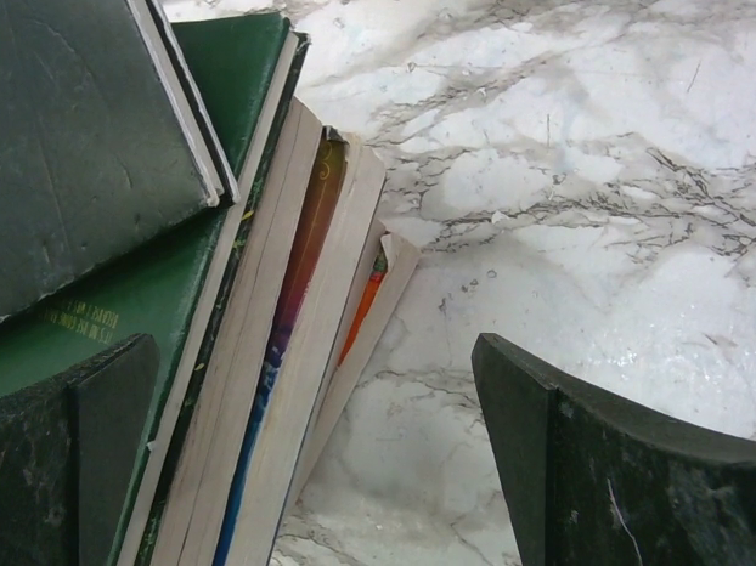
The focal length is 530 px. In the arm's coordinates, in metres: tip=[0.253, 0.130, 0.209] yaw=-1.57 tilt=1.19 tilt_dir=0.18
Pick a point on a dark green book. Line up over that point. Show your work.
Dark green book: at (7, 98)
Where the gripper would land: (451, 386)
Offset right in the image ≈ -0.089 m
Offset up in the image ≈ 0.079 m
Image right, in the arm's axes = (cos(yaw), sin(yaw)) = (cos(-1.57), sin(-1.57)) = (0.001, -1.000)
Image up, in the arm's axes = (-sin(yaw), cos(yaw)) = (1.000, 0.001)
Move = offset right × image right + offset up × image up = -0.089 × (0.001, -1.000) + 0.079 × (1.000, 0.001) = (0.079, 0.089) m
New position = tip + move = (0.253, 0.130) + (0.079, 0.089) = (0.332, 0.219) m
Distance to move = √(0.079² + 0.089²) = 0.119 m
Lined up already (within 0.02 m)? 0.119 ≥ 0.02, so no
